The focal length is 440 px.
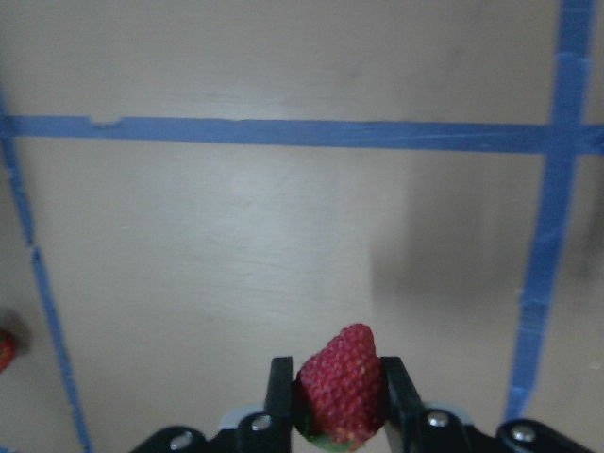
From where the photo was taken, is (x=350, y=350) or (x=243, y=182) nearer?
(x=350, y=350)

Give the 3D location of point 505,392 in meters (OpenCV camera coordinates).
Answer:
(0.084, 0.069, 0.182)

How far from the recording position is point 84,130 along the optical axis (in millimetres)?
201

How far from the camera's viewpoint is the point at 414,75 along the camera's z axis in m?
0.153

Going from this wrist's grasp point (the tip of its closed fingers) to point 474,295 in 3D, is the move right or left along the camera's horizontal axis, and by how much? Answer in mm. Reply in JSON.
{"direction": "right", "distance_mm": 55}

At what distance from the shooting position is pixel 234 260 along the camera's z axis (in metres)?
0.201

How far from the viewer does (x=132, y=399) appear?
0.253m

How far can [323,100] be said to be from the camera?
0.165 metres

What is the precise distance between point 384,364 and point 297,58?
115 millimetres

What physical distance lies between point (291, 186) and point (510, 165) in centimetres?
8.2

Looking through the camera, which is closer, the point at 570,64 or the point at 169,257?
the point at 570,64

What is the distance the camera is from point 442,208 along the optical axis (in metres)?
0.165

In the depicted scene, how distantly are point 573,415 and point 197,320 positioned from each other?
0.170m

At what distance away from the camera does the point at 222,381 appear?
8.96 inches

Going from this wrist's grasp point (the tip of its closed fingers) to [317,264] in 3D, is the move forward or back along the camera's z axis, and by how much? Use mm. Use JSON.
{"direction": "forward", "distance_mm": 28}

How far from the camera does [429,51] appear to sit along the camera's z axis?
14.9 cm

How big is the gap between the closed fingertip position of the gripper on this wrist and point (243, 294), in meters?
0.066

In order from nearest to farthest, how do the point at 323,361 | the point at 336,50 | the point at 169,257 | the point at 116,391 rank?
the point at 323,361
the point at 336,50
the point at 169,257
the point at 116,391

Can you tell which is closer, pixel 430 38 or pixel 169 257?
pixel 430 38

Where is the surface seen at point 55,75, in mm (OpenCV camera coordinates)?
(-111, -69, 195)

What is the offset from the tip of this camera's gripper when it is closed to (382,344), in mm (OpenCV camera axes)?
(23, -6, 32)

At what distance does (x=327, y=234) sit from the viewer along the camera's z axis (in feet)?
0.600

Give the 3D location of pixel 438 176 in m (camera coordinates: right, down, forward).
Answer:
(0.050, -0.019, 0.162)

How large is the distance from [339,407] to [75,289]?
0.174 meters

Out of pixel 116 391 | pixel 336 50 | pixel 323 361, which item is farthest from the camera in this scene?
pixel 116 391

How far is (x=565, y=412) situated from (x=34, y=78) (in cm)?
27.2

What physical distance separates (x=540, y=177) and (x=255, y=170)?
10.7 centimetres
